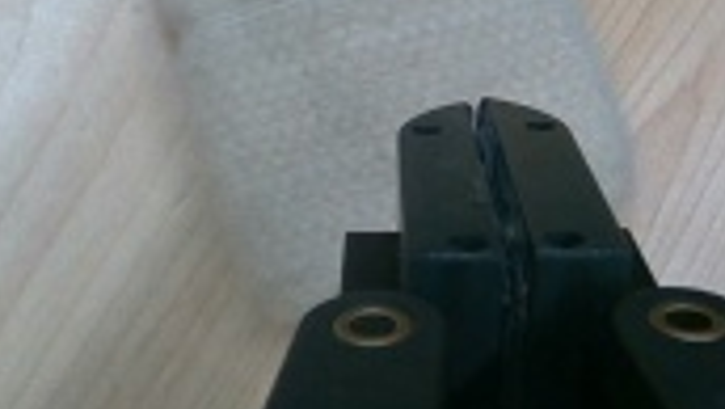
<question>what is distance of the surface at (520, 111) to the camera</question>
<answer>4.8 in</answer>
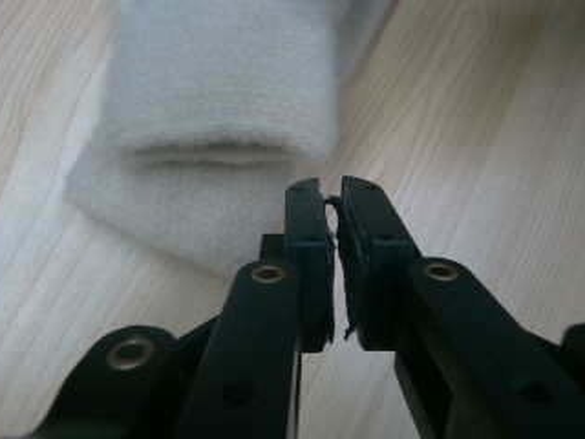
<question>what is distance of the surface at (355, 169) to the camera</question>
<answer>6.7 in</answer>
